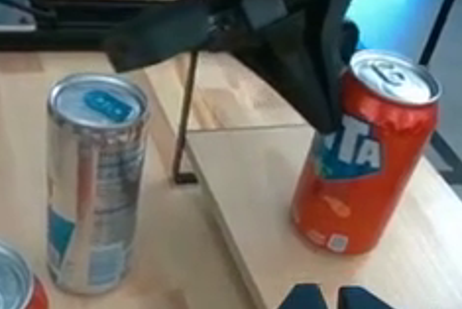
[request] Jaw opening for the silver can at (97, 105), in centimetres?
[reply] roughly 5.0cm
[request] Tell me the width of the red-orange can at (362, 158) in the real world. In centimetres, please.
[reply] roughly 5.8cm
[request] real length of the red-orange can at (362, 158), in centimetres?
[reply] It's about 12.8cm long.
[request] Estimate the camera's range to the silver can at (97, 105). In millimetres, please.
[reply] I'd estimate 336mm.
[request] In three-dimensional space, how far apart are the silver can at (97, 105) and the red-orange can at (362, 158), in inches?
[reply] That's roughly 5.9in.
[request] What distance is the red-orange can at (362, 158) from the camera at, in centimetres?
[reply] Somewhere near 36.8cm.
